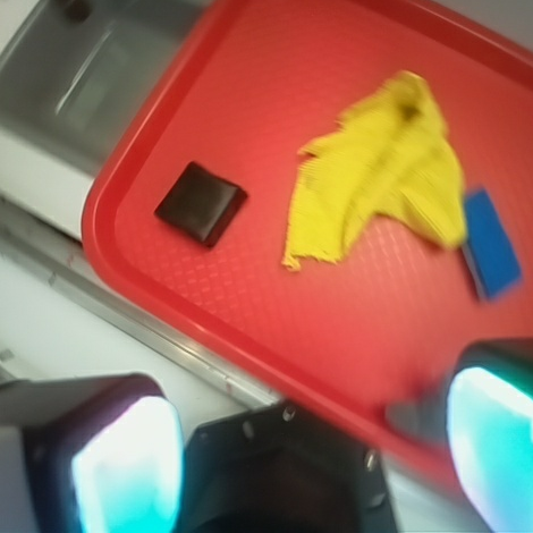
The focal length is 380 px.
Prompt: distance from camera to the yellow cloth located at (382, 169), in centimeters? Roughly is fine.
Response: 24 cm

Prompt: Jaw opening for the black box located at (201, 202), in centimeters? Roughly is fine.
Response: 4 cm

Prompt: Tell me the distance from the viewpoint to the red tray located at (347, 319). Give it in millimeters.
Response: 252 mm

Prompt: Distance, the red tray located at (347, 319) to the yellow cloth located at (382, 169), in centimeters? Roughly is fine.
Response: 10 cm

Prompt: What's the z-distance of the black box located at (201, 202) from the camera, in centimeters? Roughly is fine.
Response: 24 cm

